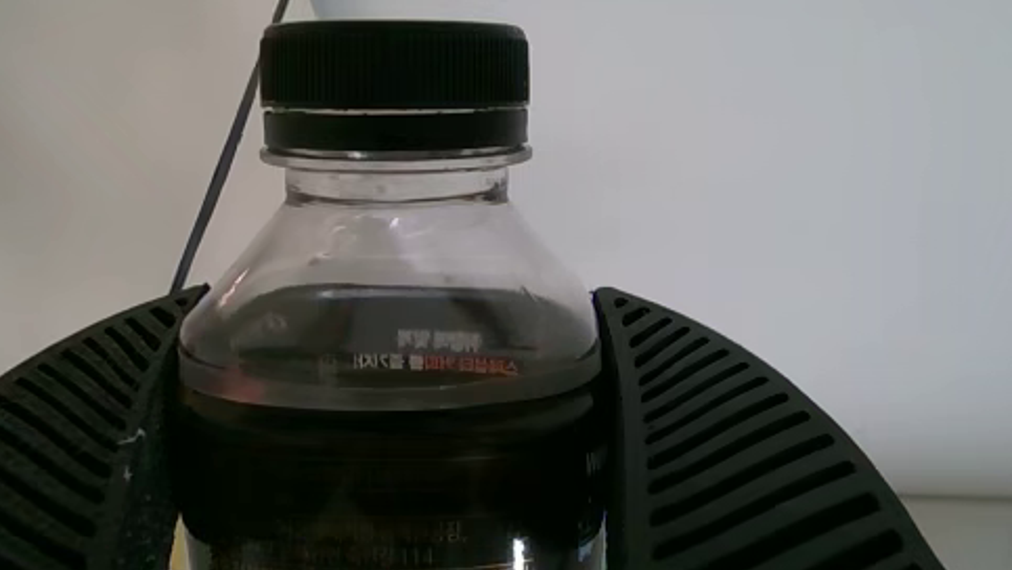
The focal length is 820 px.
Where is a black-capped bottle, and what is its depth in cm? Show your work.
Position in the image: (386, 535)
Endpoints: (177, 412), (602, 412)
Size in pixels = 602 - 177 = 425 px
Physical size ≈ 5.3 cm
Depth = focal length * physical size / size in pixels = 820 * 5.3 / 425 = 10.2 cm
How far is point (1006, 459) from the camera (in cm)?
102.8
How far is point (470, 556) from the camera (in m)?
0.10
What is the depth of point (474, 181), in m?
0.10
